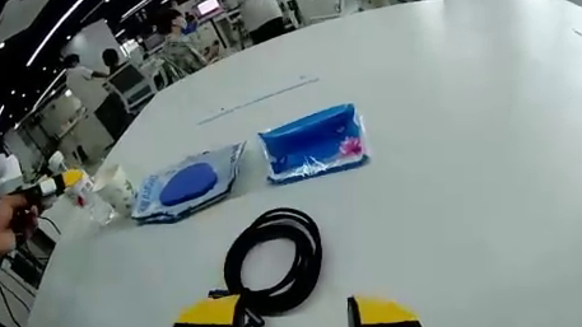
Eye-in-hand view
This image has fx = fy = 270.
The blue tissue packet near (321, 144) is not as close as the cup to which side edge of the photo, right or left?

left

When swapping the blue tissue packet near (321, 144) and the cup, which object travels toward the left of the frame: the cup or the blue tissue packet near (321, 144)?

the blue tissue packet

